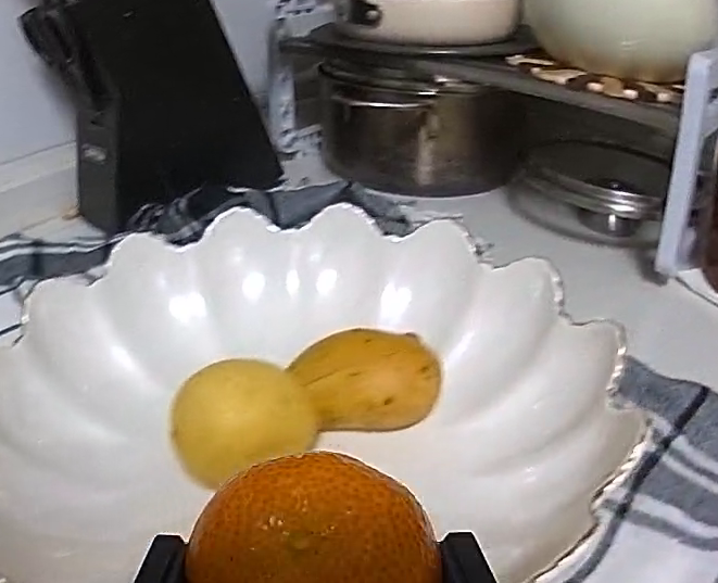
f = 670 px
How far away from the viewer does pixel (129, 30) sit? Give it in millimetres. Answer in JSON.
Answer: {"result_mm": 453}
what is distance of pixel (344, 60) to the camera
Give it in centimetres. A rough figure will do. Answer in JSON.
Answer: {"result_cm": 58}
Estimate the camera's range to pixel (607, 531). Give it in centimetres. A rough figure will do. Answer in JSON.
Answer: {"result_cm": 27}
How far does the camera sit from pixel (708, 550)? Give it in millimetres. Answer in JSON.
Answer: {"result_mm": 251}
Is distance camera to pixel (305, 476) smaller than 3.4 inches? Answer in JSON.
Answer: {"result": false}
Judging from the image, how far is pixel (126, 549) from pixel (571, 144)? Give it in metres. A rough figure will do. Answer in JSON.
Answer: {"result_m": 0.52}
